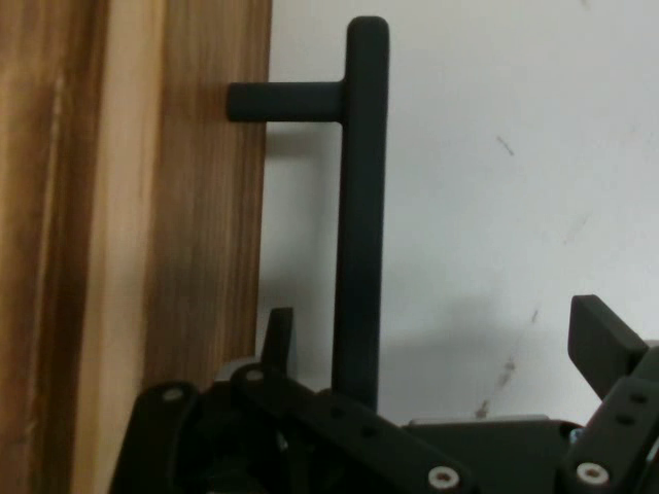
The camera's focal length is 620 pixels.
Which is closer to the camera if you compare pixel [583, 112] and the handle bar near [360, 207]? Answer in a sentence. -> Between pixel [583, 112] and the handle bar near [360, 207], the lens is nearest to the handle bar near [360, 207].
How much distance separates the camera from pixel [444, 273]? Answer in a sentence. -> Relative to the camera, pixel [444, 273] sits at a depth of 10.2in.
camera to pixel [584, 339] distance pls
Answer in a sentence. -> Pixel [584, 339] lies at roughly 6.8in from the camera.
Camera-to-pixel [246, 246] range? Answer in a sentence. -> Measured from the camera, pixel [246, 246] is 9.7in away.
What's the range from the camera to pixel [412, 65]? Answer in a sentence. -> From where the picture was taken, pixel [412, 65] is about 10.7in away.
